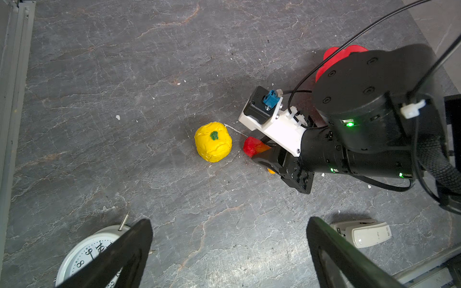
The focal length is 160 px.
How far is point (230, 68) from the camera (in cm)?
37.7
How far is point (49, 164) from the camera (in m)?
0.264
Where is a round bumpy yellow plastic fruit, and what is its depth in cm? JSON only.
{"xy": [213, 140], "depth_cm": 25.8}
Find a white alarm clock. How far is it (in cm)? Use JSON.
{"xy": [95, 243], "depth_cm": 21.3}
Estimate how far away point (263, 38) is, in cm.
42.1
